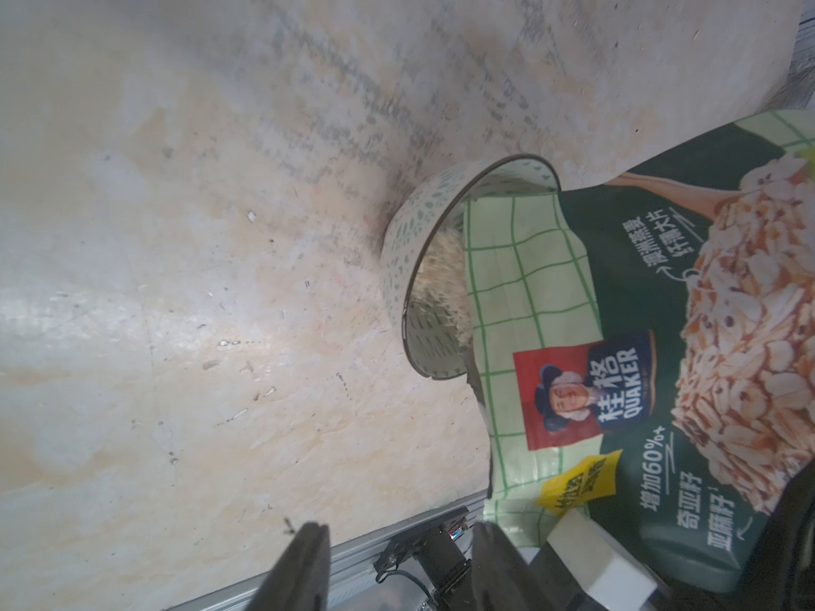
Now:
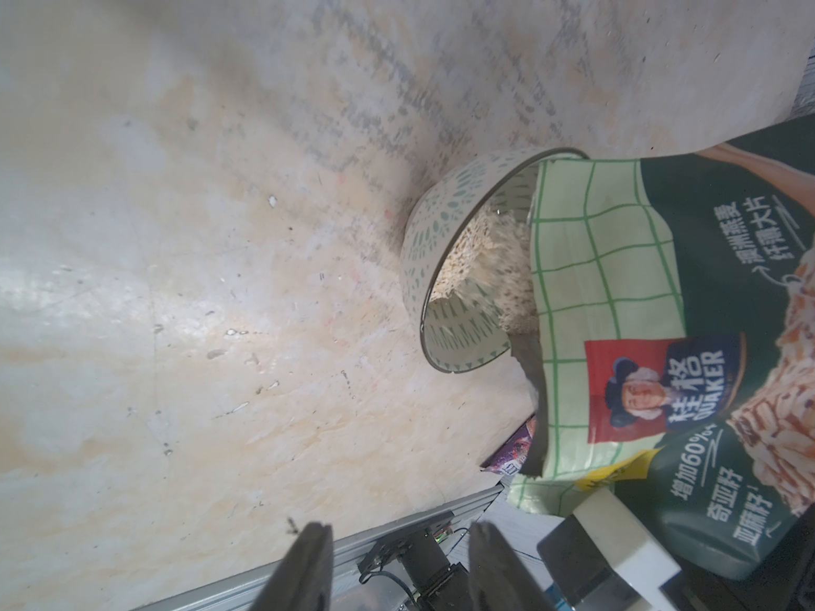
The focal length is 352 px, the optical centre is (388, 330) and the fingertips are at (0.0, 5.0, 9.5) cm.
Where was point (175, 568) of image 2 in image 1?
[191, 572]
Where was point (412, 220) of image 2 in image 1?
[389, 227]
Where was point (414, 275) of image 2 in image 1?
[393, 284]
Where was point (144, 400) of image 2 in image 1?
[147, 412]
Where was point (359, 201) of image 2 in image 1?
[337, 209]
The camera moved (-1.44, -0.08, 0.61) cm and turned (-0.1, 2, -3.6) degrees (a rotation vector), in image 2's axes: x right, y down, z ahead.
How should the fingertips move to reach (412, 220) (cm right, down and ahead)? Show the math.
In image 1: (389, 227)
Lens distortion: small
Without the rotation = (389, 227) rotated by (0.1, -2, 3.6) degrees = (383, 226)
Shift in x = 383 - 412 = -29 px
Pixels from centre = 383 - 388 = -5 px
Depth = (focal length × move right - pixels from centre × move ahead) / shift = (352 × (-1.44) - (-5) × 0.61) / (-29) = (-506.88 - (-3.05)) / (-29) = -503.83 / (-29) = 17.4 cm
Right of the camera ≈ 1.2 cm
Down from the camera ≈ -5.1 cm
Offset = (right, down, depth) - fingertips = (1.2, -5.1, 17.4) - (0.0, 5.0, 9.5) = (1.2, -10.1, 7.9) cm
Between the fingers? no
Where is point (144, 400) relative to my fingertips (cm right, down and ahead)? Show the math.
In image 1: (147, 412)
Lens distortion: small
Without the rotation = (147, 412) rotated by (0.1, -2, 3.6) degrees = (124, 397)
Shift in x = 124 - 144 = -20 px
Pixels from centre = 124 - 388 = -264 px
Depth = (focal length × move right - pixels from centre × move ahead) / shift = (352 × (-1.44) - (-264) × 0.61) / (-20) = (-506.88 - (-161.04)) / (-20) = -345.84 / (-20) = 17.3 cm
Right of the camera ≈ -12.1 cm
Down from the camera ≈ 3.2 cm
Offset = (right, down, depth) - fingertips = (-12.1, 3.2, 17.3) - (0.0, 5.0, 9.5) = (-12.1, -1.8, 7.8) cm
Between the fingers? no
